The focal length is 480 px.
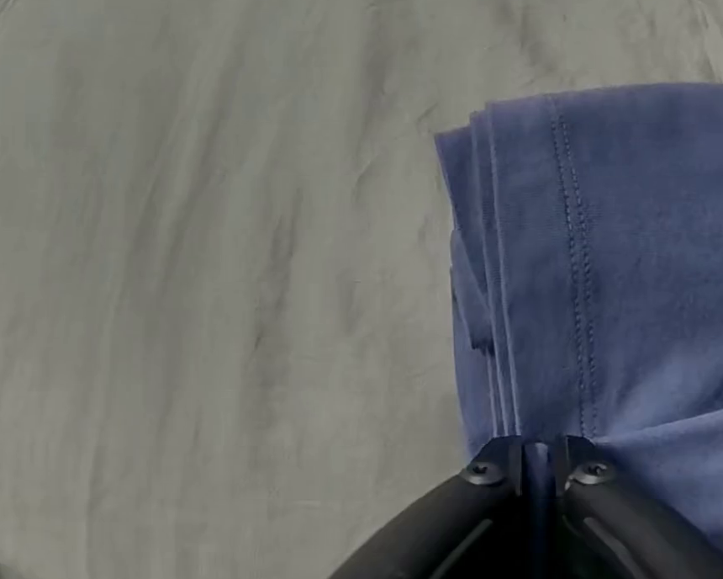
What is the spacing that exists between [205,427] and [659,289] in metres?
0.139

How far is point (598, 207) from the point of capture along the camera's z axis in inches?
4.40

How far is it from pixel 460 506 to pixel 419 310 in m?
0.063

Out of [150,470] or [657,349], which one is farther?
[150,470]

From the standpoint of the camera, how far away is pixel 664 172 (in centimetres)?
10.7

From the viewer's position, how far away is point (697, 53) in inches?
4.86

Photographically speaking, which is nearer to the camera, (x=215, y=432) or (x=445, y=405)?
(x=445, y=405)

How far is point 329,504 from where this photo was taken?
127 millimetres

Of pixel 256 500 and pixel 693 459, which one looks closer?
pixel 693 459

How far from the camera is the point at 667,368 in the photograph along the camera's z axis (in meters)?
0.104

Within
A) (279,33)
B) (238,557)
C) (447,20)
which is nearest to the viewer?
(238,557)

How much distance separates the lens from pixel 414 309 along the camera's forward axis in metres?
0.134

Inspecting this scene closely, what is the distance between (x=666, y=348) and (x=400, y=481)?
78 millimetres

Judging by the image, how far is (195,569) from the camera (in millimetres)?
136

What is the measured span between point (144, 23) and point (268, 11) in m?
0.095

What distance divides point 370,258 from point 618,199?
73 mm

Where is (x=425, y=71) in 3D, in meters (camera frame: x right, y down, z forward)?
(0.019, -0.076, 0.156)

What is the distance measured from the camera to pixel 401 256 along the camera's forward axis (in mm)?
139

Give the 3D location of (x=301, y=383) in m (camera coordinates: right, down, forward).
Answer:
(-0.018, 0.027, 0.139)

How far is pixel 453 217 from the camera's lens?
0.134m

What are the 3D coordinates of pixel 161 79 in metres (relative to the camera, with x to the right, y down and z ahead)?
(-0.102, -0.092, 0.208)

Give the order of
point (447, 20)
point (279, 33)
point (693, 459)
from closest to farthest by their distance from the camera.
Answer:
point (693, 459) → point (447, 20) → point (279, 33)

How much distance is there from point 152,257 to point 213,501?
3.41 inches
